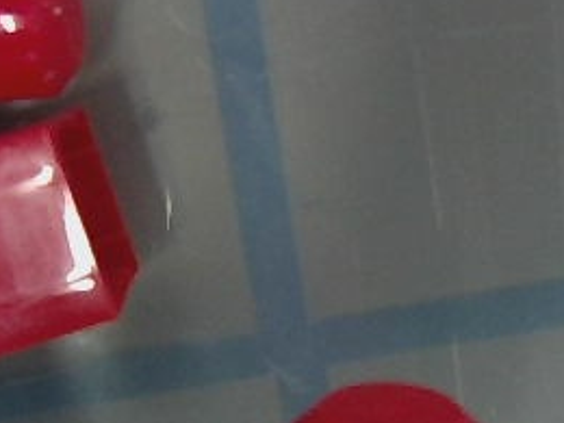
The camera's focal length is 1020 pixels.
The Euclidean distance from the surface at 513,63 to the surface at 259,361 measures 8.2 centimeters.
The segment joining the surface at 523,380 and the surface at 113,172 has a length of 10.1 centimeters.
Seen from the camera, the surface at 513,63 lies at a depth of 20.9 centimeters.
